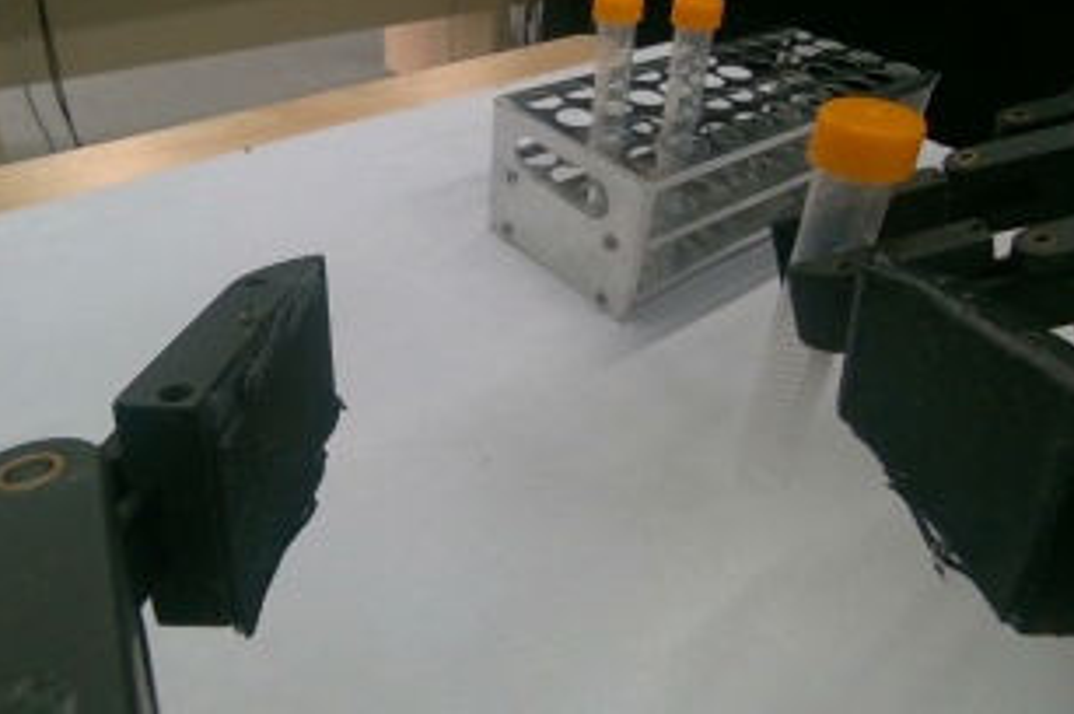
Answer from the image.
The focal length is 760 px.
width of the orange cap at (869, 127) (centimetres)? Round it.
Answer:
2
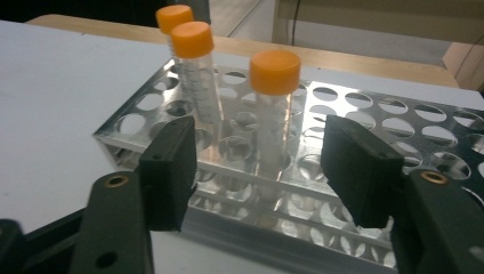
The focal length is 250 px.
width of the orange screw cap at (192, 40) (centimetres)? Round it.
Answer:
2
